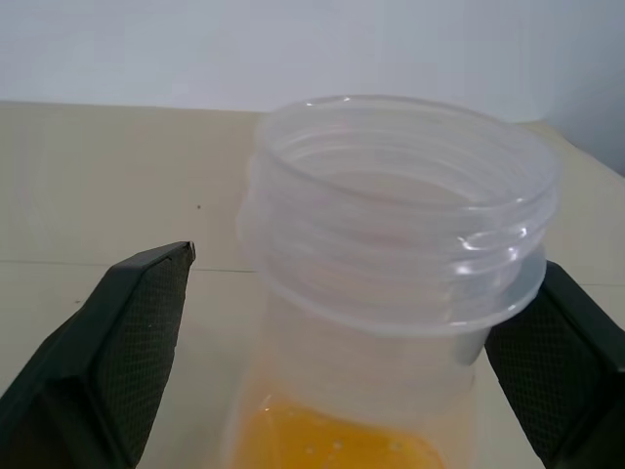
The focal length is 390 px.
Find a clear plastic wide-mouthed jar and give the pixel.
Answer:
(400, 263)

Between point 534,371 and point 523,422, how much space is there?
0.012 metres

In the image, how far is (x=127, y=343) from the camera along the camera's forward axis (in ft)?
0.209

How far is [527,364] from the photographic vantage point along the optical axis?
0.238ft

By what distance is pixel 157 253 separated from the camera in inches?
3.26

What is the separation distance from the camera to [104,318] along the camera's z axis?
0.061 meters

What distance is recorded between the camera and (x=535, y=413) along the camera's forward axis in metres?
0.071

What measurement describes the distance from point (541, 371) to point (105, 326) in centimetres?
7.6

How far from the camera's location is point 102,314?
0.062 m

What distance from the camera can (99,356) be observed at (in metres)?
0.056

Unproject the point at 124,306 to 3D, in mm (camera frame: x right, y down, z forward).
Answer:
(-30, 12, 63)

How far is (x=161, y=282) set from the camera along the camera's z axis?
79mm

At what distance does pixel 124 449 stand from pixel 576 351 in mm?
78

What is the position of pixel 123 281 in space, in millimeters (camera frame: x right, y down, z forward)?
(-33, 9, 69)
